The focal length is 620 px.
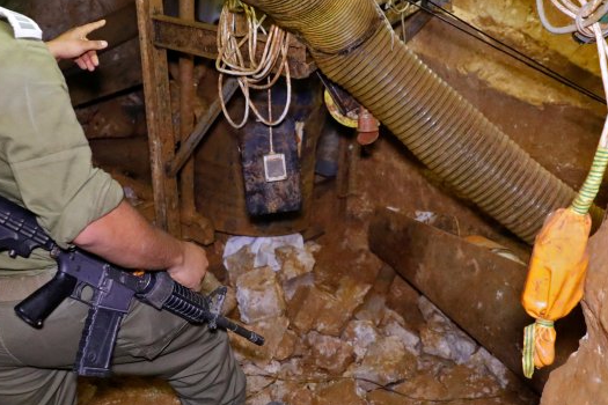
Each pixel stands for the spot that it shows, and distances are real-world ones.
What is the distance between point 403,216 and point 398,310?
65 centimetres

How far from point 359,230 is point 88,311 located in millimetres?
2846

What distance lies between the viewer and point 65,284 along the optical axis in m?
2.12

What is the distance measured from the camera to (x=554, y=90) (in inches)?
159

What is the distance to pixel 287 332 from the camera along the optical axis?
4049 mm

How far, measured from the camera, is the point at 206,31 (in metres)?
3.36

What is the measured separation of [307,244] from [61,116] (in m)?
3.04

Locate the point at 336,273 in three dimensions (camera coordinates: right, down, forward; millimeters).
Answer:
(233, 514, 4592)

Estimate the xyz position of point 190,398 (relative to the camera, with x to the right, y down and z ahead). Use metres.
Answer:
(-0.50, 0.85, 2.74)

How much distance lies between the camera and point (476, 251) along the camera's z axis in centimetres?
364

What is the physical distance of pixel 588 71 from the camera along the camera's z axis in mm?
3904

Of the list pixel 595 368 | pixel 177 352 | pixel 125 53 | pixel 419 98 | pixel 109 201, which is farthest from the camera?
pixel 125 53

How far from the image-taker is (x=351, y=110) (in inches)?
136

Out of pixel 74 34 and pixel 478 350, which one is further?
pixel 478 350

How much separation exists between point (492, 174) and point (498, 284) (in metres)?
0.64

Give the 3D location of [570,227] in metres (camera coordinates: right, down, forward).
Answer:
(0.52, 0.05, 1.24)

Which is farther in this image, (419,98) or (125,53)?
(125,53)

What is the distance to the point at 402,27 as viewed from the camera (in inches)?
150

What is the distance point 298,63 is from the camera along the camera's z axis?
314cm

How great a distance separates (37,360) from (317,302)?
7.36ft

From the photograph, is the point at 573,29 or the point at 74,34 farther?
the point at 74,34

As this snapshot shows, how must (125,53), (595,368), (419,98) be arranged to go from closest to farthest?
1. (595,368)
2. (419,98)
3. (125,53)

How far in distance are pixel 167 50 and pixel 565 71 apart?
8.36 feet
